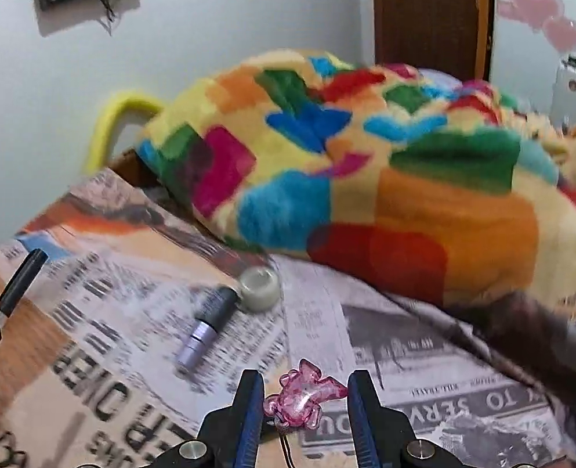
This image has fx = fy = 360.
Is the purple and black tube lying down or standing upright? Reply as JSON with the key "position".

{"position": "lying down"}

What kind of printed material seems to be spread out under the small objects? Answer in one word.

Newspaper

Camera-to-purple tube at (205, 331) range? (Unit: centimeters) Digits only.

30.7

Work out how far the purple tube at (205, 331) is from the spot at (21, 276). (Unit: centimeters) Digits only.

17.4

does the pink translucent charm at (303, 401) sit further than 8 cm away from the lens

Yes

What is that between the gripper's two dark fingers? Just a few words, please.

a pink translucent charm

